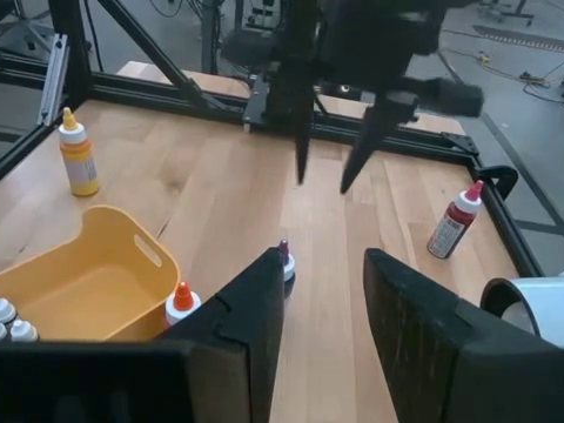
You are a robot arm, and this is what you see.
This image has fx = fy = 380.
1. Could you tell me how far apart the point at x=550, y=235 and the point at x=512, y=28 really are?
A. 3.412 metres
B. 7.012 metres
A
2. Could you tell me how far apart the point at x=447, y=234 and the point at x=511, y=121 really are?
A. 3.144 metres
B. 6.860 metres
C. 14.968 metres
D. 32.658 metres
A
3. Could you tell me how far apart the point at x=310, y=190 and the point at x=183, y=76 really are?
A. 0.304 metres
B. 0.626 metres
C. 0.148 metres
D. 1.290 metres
A
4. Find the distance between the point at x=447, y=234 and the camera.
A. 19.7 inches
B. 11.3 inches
A
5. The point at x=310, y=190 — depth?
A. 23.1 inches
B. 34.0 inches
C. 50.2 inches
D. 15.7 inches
A
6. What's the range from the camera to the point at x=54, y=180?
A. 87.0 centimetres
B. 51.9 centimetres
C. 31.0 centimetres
B
